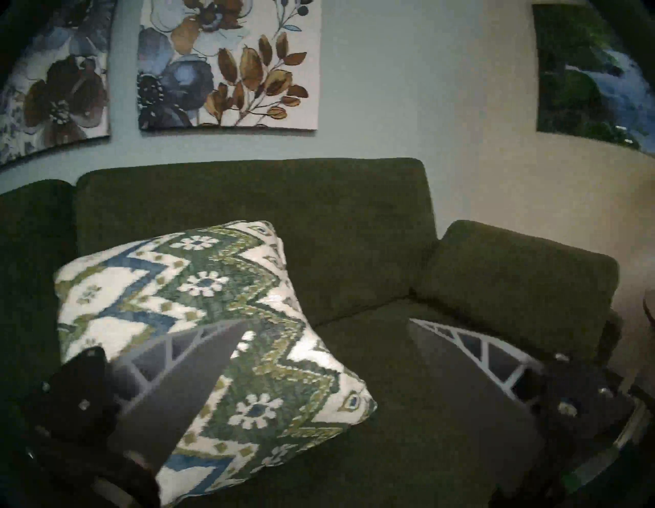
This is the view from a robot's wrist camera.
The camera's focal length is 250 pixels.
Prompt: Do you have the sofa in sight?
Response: yes

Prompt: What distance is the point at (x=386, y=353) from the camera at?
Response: 538 millimetres

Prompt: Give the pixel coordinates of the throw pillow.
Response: (x=197, y=302)

